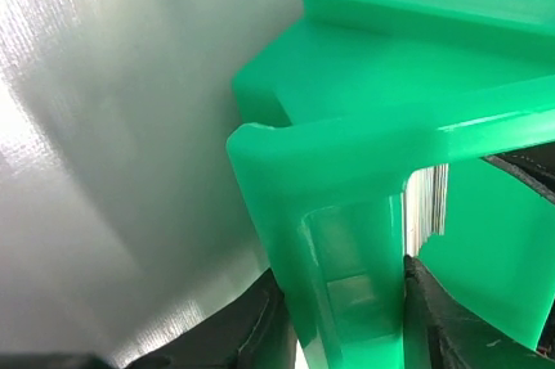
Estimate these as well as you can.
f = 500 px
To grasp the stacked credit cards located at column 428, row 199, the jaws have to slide right.
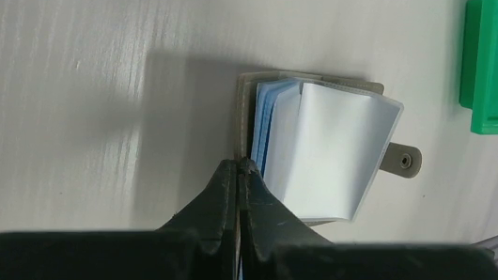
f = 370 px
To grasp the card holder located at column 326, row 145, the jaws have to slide right.
